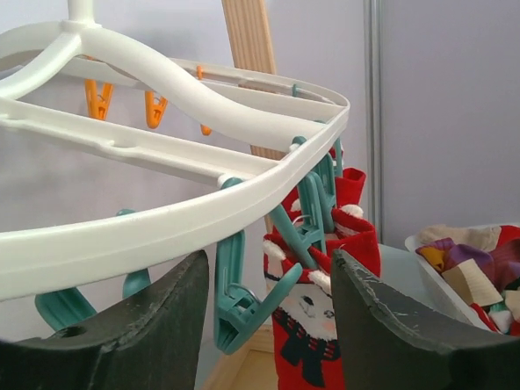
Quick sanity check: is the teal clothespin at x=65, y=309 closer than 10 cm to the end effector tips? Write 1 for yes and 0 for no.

1

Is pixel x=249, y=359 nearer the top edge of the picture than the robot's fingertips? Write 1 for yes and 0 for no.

0

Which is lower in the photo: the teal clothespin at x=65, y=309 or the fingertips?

the teal clothespin at x=65, y=309

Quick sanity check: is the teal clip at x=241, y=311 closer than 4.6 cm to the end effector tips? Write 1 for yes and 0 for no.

1

